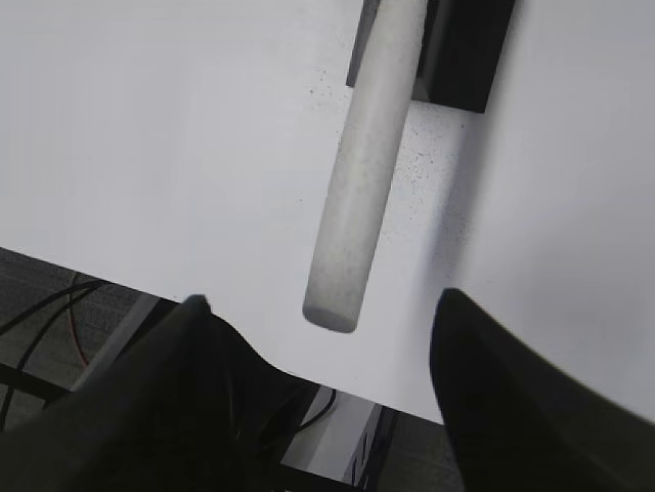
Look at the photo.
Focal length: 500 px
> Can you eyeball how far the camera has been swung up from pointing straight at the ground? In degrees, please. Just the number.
17
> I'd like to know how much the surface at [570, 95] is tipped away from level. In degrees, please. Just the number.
0
